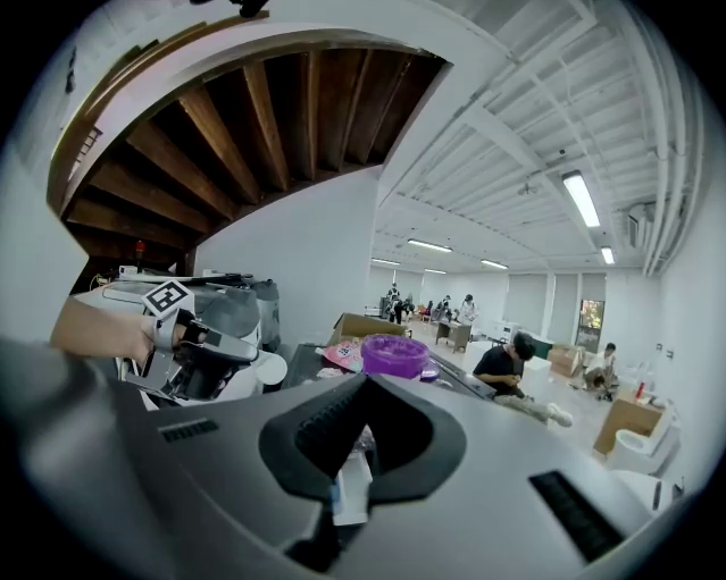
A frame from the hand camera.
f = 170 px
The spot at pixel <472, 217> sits 263 cm from the camera.
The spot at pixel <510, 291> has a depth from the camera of 449 cm.
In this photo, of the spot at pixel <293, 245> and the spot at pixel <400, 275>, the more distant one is the spot at pixel <400, 275>.
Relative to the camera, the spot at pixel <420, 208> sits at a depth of 253 cm.
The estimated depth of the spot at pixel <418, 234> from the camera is 395 cm.
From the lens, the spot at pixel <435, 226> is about 331 cm away.
